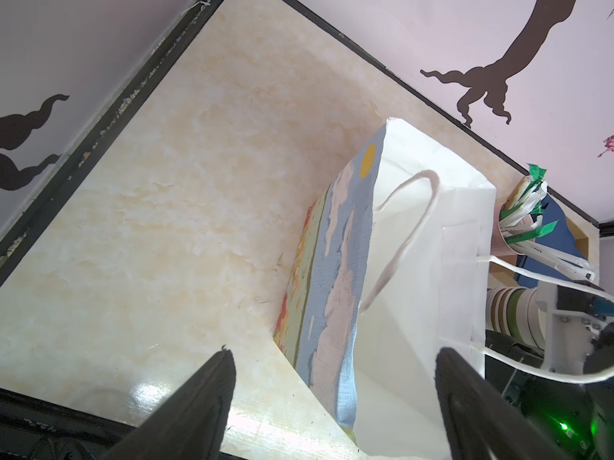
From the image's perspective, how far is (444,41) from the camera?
49.5 cm

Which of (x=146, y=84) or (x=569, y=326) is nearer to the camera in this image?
(x=569, y=326)

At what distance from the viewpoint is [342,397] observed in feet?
0.530

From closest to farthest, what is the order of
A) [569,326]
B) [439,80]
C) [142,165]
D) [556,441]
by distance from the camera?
[556,441]
[569,326]
[142,165]
[439,80]

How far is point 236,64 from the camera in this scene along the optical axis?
470 millimetres

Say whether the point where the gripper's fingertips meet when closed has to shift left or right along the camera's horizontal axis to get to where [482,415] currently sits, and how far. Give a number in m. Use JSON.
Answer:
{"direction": "right", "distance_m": 0.037}

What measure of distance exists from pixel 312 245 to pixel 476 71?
0.536 m

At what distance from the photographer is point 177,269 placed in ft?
1.289

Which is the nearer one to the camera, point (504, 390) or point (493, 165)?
point (504, 390)

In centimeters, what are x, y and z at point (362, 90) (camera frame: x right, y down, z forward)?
(12.2, -28.1, 53.5)

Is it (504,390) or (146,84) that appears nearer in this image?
(504,390)

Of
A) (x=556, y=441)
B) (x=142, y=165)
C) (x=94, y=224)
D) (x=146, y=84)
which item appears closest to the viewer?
(x=556, y=441)

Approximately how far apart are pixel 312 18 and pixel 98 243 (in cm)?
55.2

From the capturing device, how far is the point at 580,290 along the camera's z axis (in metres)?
0.231

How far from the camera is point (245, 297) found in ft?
1.339

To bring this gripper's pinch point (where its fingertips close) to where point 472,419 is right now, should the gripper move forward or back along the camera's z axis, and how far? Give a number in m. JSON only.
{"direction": "back", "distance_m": 0.025}

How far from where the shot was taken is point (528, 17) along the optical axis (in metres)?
0.408

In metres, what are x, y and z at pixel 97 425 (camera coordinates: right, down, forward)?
(-0.249, 0.220, 0.345)

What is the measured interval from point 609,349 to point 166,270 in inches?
18.69

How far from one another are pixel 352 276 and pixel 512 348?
214 mm

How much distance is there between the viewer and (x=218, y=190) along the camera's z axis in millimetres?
424

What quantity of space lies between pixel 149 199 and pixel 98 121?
6.34 inches

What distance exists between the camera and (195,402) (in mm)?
76

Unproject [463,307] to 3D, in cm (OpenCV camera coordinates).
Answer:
(13.6, 6.3, 21.2)

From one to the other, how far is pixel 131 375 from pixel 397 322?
0.344 meters

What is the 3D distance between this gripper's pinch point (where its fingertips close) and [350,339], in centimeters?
7.0

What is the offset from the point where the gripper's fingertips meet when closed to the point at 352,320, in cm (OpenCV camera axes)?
(2.0, 0.7, 6.8)
